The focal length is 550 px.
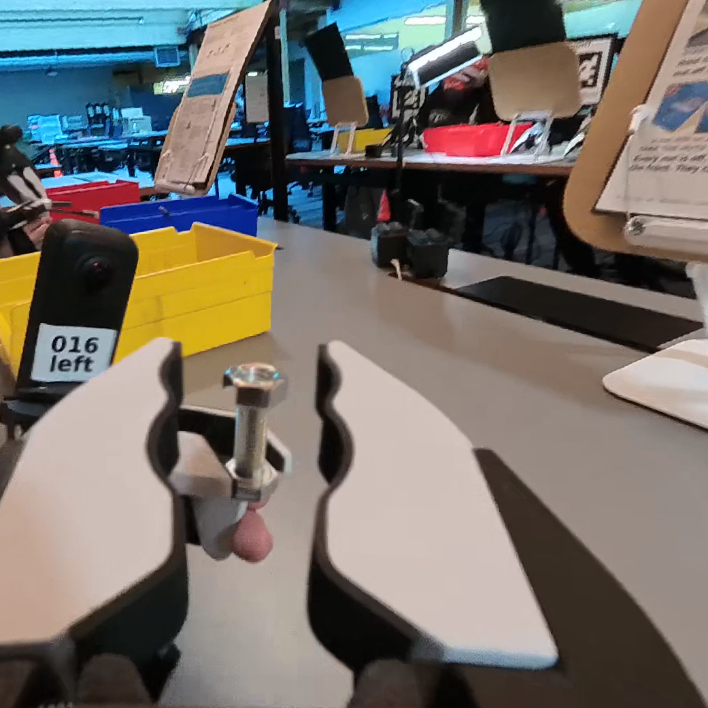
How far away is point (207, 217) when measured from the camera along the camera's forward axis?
3.078 feet

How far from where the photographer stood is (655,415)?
1.555 feet

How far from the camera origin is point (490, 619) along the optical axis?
0.070 m

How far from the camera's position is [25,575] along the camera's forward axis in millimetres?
63

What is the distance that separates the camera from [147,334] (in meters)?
0.528

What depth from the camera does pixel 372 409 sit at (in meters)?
0.105

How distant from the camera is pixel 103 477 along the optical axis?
7.9 cm
